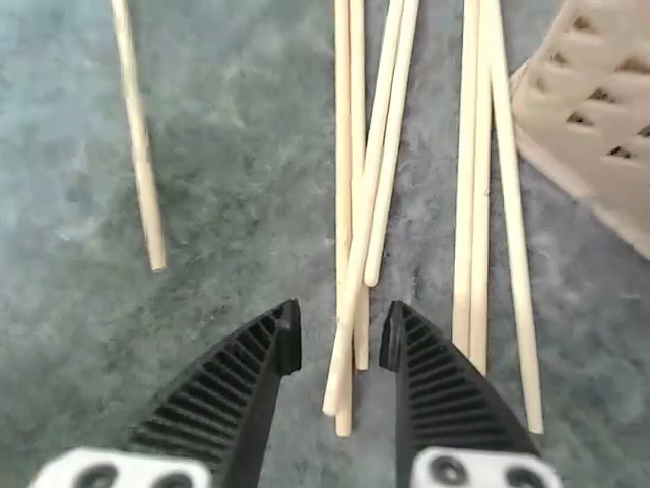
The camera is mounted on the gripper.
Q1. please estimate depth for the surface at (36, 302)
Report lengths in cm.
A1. 19.7

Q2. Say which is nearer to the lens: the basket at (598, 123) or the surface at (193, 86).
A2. basket at (598, 123)

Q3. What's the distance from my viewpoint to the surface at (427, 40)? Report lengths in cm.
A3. 18.6

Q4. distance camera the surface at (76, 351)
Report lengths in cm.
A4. 19.1

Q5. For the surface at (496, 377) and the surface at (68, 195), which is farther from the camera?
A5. surface at (68, 195)

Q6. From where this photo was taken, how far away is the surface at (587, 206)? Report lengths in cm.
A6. 16.7

